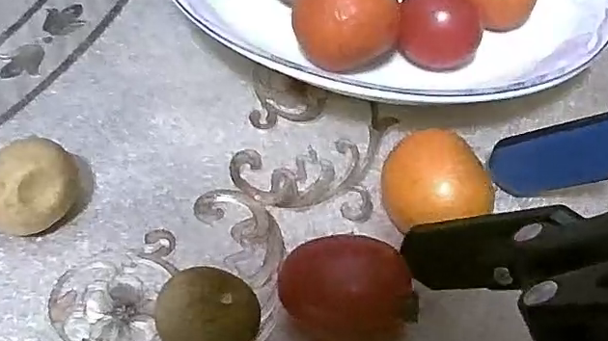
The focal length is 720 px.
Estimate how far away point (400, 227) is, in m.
0.196
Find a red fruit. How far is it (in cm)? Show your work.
Position in the image: (345, 288)
Edges: (278, 294), (414, 294)
Size in the image = 414 − 278 = 136 px
Physical size ≈ 3.4 cm
Depth = focal length × physical size ÷ size in the image = 720 × 3.4 ÷ 136 = 18.0 cm
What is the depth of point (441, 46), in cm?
22.1
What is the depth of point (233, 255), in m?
0.202
